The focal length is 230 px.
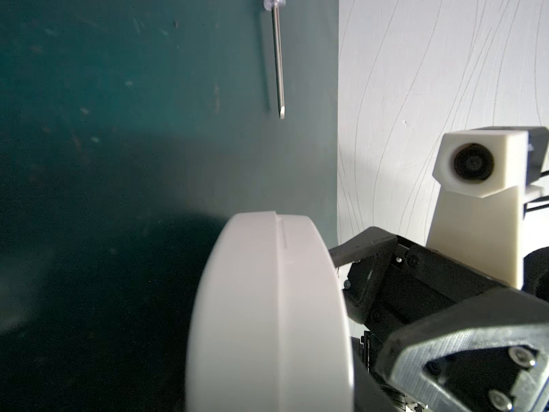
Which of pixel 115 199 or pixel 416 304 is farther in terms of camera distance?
pixel 416 304

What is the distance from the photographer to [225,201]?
11.8cm

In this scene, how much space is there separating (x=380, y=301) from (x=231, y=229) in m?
0.133

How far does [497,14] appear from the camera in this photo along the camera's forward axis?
46.4cm

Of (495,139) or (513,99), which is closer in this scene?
(495,139)

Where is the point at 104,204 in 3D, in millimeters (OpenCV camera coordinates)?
(-47, 0, 63)

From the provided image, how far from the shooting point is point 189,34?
89mm

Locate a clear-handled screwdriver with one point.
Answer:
(277, 64)

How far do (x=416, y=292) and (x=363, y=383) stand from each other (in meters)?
0.109

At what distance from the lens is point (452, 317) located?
96mm

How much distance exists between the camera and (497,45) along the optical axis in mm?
471

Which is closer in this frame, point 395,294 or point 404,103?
point 395,294

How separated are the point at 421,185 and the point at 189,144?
625mm

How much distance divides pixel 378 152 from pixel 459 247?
1.623 ft

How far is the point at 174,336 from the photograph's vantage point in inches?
3.58

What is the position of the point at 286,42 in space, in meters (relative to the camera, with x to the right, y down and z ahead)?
(0.010, -0.129, 0.192)

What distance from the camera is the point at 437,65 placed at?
507mm

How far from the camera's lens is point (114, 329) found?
68 millimetres
